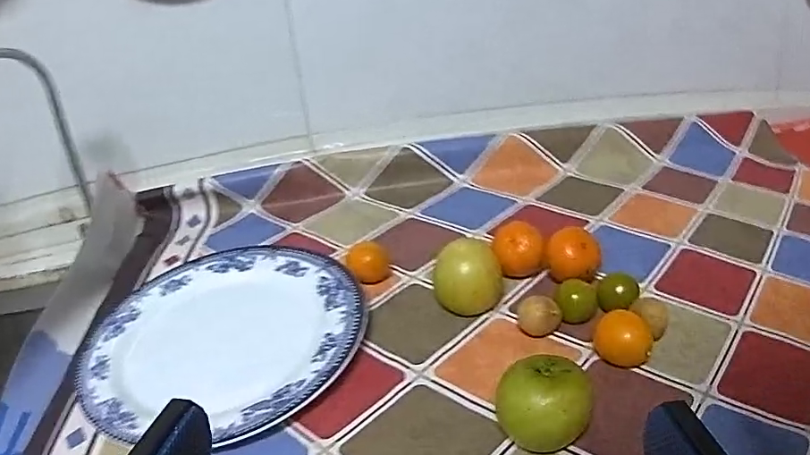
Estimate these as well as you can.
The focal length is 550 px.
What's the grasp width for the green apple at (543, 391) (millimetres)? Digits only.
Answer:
50
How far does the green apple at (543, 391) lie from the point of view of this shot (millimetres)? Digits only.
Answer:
255
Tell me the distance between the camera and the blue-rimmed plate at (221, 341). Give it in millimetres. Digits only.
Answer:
371
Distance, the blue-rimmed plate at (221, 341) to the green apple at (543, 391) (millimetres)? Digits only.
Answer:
234
